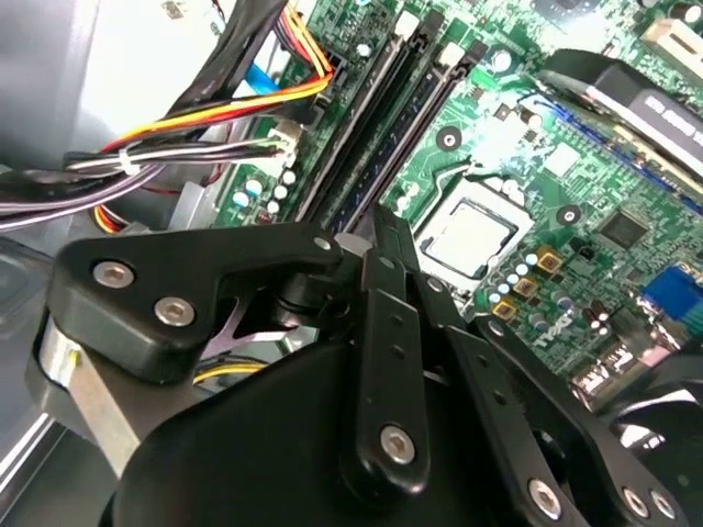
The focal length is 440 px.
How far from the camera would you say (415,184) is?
217 millimetres

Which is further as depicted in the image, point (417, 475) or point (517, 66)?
point (517, 66)

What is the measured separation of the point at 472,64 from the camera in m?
0.171

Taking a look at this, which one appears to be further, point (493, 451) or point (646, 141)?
point (646, 141)

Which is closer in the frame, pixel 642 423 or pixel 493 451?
pixel 493 451

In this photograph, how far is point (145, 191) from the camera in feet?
0.782

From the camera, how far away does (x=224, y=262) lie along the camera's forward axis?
9.2cm

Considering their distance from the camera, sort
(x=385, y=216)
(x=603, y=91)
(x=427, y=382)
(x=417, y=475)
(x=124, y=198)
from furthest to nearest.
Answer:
(x=124, y=198)
(x=385, y=216)
(x=603, y=91)
(x=427, y=382)
(x=417, y=475)

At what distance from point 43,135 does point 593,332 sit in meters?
0.330

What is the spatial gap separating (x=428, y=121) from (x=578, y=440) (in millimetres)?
143

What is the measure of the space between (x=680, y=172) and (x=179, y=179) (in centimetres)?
22.1

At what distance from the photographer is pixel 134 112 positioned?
0.723ft

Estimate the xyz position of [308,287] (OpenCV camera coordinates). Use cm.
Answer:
(-1.1, 0.7, 11.2)

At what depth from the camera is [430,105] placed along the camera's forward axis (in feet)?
0.609

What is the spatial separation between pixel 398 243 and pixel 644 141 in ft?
0.270

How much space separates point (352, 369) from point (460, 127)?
15.5 cm

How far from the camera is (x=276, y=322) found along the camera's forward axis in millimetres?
113

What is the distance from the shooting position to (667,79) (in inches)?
7.36

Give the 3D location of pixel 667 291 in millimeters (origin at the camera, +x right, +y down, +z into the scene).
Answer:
(169, 17, 230)

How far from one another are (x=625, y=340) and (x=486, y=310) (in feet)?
0.251

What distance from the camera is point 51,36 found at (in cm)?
20.4

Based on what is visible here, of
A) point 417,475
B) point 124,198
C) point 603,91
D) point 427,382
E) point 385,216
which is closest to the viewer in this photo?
point 417,475

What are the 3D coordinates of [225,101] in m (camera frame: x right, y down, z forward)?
(-0.044, -0.055, 0.152)
